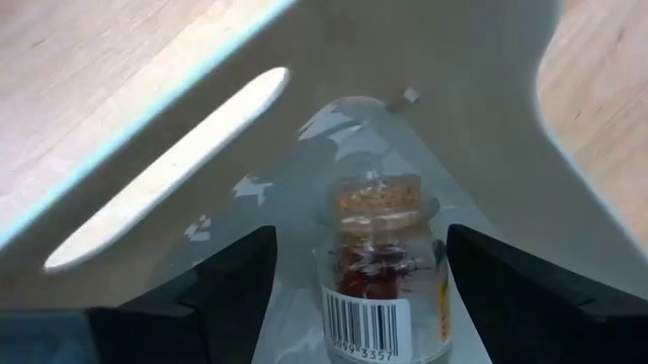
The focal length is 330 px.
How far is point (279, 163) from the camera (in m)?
0.121
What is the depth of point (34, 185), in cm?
11.2
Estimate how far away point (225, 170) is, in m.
0.119
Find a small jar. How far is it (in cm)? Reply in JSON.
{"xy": [383, 263], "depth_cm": 9.3}
